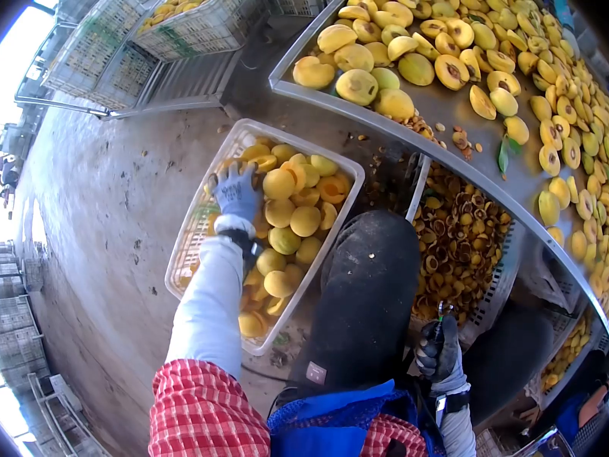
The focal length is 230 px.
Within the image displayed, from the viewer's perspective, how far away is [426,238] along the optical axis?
0.540m

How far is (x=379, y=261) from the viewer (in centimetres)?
31.5

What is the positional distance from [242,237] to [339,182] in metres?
0.270

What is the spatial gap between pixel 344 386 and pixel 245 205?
1.257 feet

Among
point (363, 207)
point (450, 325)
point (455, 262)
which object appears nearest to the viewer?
point (450, 325)

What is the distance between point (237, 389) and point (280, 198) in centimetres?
36.9

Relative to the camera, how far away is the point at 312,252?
1.772 feet

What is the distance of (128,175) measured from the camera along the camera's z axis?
1002 millimetres

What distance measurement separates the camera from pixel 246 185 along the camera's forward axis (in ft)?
1.484

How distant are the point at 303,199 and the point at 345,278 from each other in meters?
0.231

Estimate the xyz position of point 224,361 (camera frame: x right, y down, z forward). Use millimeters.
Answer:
(-96, 160, 237)

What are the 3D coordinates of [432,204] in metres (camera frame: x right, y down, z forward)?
(0.318, -0.062, 0.515)

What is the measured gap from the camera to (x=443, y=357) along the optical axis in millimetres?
287

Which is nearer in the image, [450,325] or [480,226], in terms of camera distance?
[450,325]

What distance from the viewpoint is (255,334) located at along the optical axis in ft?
1.776

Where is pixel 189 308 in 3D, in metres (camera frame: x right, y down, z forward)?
(-0.163, 0.113, 0.291)

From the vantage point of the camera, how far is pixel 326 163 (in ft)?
1.738

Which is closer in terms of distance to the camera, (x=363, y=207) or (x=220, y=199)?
(x=220, y=199)

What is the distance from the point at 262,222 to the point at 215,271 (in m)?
0.222

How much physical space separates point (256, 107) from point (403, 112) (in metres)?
0.733

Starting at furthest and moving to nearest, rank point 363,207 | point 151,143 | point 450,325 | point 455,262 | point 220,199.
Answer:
point 151,143, point 363,207, point 455,262, point 220,199, point 450,325

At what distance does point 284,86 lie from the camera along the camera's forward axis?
343 millimetres

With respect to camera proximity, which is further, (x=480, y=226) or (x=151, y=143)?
(x=151, y=143)
